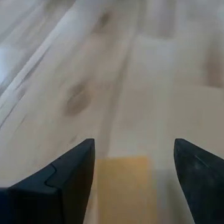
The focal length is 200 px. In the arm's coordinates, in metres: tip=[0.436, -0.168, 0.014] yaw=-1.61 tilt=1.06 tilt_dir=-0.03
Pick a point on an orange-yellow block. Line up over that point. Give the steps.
Orange-yellow block: at (123, 186)
Where the gripper would land: (135, 164)
Gap right in the picture: about -0.007 m
Gap up in the picture: about -0.014 m
Picture right, in the arm's axes = (cos(yaw), sin(yaw)) = (cos(-1.61), sin(-1.61)) = (-0.039, -0.999)
Picture up, in the arm's axes = (-sin(yaw), cos(yaw)) = (0.999, -0.039)
Move = gap right * picture right + gap up * picture up = -0.007 * (-0.039, -0.999) + (-0.014) * (0.999, -0.039) = (-0.014, 0.008) m
Goal = tip + move = (0.436, -0.168) + (-0.014, 0.008) = (0.422, -0.160) m
Length of the move = sqrt((-0.014)^2 + 0.008^2) = 0.016 m
Lined up to begin with (within 0.02 m)? 0.016 < 0.02, so yes
